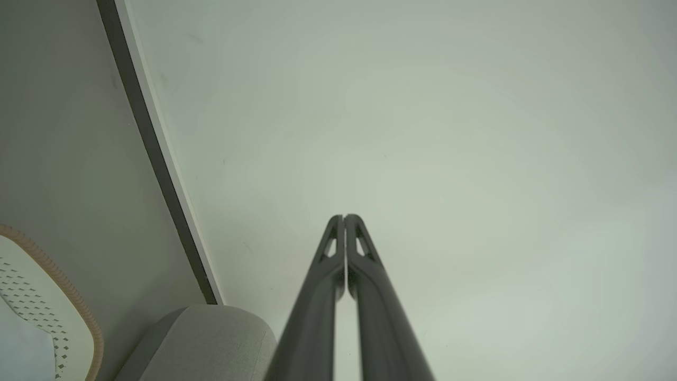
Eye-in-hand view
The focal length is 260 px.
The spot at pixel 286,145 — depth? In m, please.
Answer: It's 0.641 meters away.
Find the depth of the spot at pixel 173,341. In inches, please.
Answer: I'd estimate 23.1 inches.
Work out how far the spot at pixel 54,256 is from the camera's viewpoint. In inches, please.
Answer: It's roughly 17.4 inches from the lens.
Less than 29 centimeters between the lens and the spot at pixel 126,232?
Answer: No
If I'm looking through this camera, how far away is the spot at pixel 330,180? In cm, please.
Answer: The spot at pixel 330,180 sits about 68.8 centimeters away.
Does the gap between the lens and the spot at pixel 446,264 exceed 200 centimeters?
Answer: No
